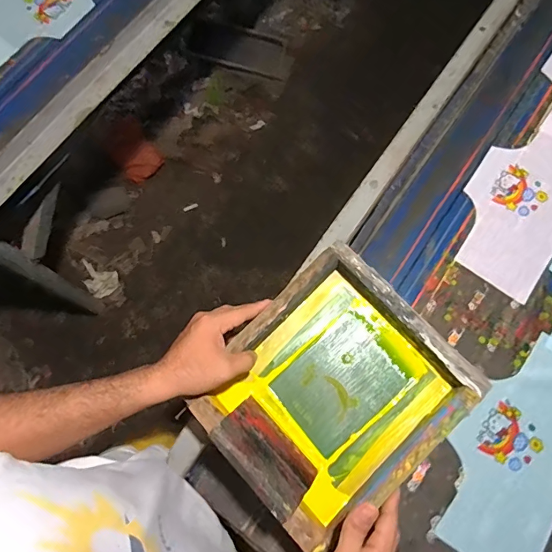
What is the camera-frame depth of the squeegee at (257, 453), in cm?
46.8
